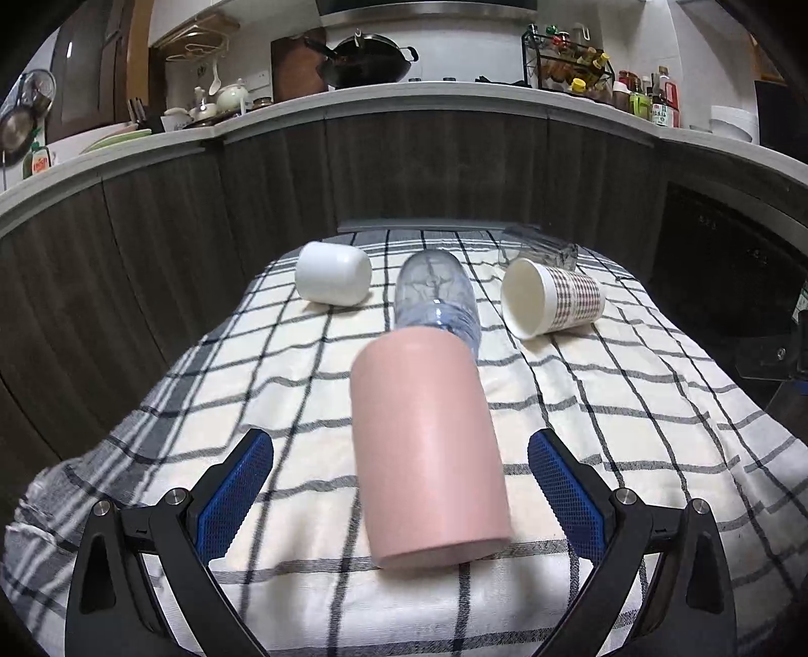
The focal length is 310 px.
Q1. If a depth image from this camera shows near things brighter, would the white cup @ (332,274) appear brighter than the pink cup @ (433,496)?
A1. no

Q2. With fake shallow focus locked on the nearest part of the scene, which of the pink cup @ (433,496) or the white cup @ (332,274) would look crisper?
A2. the pink cup

